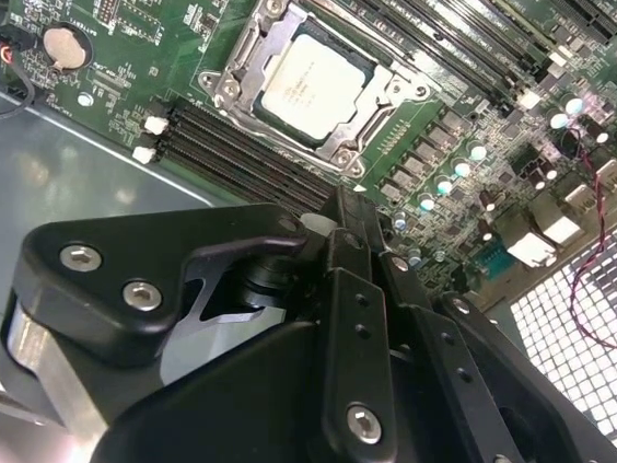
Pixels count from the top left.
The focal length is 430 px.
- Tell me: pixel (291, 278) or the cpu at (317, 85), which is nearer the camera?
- pixel (291, 278)
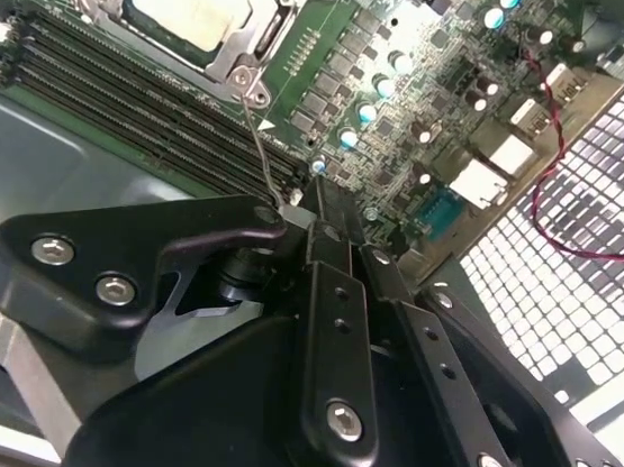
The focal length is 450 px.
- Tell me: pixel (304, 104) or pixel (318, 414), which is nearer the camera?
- pixel (318, 414)
